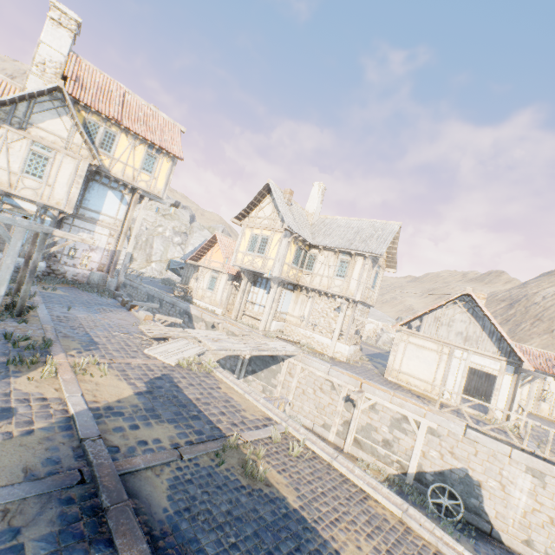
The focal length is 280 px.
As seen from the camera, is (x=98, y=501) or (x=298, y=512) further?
(x=298, y=512)

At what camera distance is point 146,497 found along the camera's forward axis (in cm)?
375

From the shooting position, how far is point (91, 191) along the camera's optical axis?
1670 centimetres

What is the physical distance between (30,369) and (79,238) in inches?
200

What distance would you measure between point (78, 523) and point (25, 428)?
2.06 m

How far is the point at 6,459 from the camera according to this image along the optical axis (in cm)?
366

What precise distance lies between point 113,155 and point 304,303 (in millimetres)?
15439

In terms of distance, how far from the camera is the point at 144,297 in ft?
81.8

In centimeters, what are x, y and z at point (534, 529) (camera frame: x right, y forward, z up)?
(897, 968, -879)

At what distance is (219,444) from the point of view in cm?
531

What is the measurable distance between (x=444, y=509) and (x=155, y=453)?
12.4 meters

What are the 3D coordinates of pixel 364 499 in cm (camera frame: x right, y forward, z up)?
(157, 501, -401)

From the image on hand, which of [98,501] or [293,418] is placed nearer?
[98,501]

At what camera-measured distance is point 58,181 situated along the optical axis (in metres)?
14.8

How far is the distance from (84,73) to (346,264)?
19404mm

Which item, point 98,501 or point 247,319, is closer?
point 98,501

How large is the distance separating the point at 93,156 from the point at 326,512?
19.0 meters

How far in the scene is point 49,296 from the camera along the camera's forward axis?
40.9 feet

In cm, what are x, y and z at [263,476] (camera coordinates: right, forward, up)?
(-24, 465, -334)

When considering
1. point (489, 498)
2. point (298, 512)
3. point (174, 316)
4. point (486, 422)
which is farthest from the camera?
point (174, 316)

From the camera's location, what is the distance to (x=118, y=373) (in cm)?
701

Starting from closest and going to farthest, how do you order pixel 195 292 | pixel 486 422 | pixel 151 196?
pixel 486 422 < pixel 151 196 < pixel 195 292

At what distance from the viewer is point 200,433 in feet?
18.1
